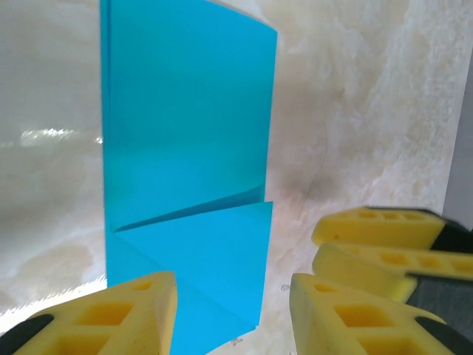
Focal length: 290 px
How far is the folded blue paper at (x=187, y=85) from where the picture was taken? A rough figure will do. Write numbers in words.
One hundred thirty-five millimetres.
